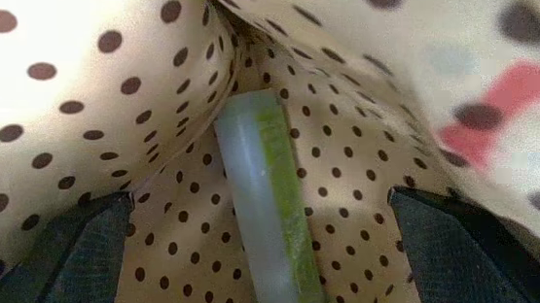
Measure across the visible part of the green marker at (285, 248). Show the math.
True size ≈ 2.3 cm
Opposite edges: (248, 257), (311, 242)
Size in pixels = √((311 - 248)² + (257 - 242)²) = 65 px
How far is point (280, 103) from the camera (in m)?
0.13
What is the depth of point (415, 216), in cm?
9.2
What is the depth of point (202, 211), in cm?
13.8
